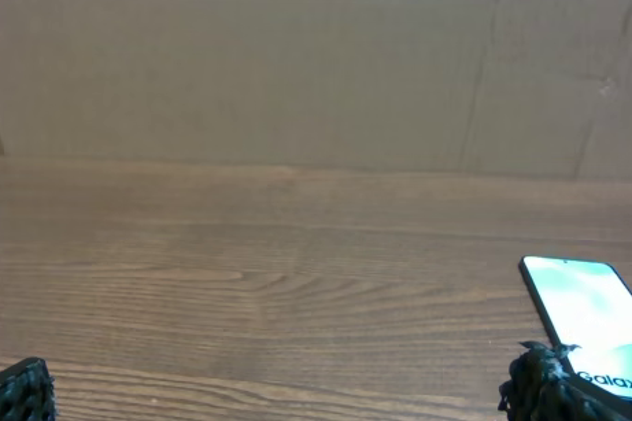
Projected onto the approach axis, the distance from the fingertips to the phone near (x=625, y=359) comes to 0.160 m.
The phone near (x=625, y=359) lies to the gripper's right.
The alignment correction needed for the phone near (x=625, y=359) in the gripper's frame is 0.245 m right and 0.144 m down.
